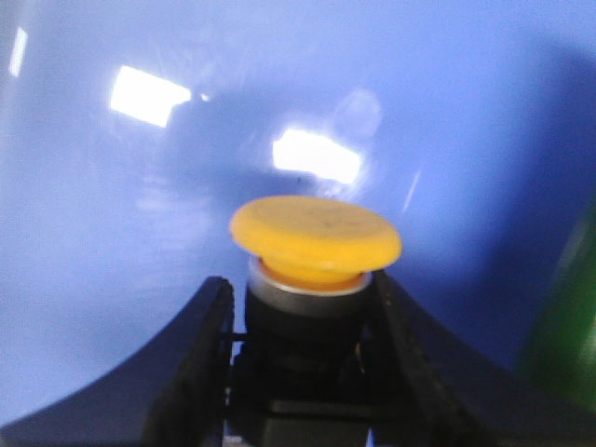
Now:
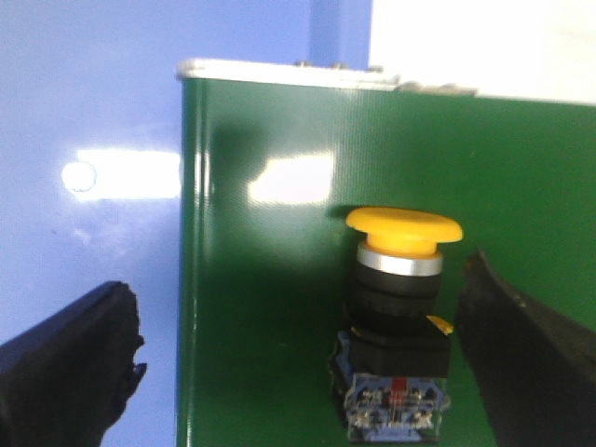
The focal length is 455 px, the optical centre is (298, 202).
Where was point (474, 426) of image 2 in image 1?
out of view
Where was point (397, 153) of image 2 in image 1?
out of view
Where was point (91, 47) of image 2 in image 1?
out of view
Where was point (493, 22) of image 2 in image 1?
out of view
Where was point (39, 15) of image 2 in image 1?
out of view
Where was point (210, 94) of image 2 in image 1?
out of view
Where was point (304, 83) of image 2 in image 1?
out of view
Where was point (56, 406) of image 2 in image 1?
on the gripper
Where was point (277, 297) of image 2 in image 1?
out of view
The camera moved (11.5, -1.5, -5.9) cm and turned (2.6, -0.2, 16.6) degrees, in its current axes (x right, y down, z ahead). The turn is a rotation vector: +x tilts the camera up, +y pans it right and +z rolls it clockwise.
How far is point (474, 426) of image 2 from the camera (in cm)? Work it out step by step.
Same point in image 1: out of view, so can't triangulate
Depth by eye ≈ 19.1 cm
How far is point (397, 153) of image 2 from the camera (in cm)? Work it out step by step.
Same point in image 1: out of view, so can't triangulate
Depth by eye ≈ 17.5 cm
